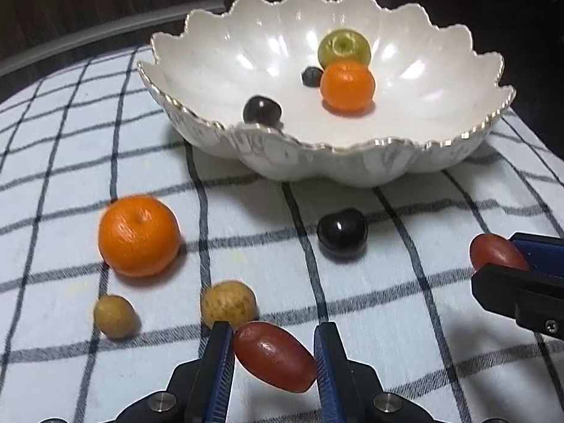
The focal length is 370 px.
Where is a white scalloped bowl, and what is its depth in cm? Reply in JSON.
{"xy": [217, 38], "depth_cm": 31.8}
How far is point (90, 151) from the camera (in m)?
0.279
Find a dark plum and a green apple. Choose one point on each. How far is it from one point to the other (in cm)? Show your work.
Dark plum: at (341, 234), depth ≈ 19.8 cm
Green apple: at (343, 46), depth ≈ 28.6 cm
Gap across the image ≈ 16.4 cm
Depth gap = 28.6 - 19.8 = 8.8 cm
Straight-line distance = √(gap across the image² + depth gap²) = √(16.4² + 8.8²) = 18.6 cm
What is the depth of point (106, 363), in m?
0.170
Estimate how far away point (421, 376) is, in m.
0.162
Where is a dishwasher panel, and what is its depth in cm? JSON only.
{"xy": [520, 2], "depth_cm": 40.8}
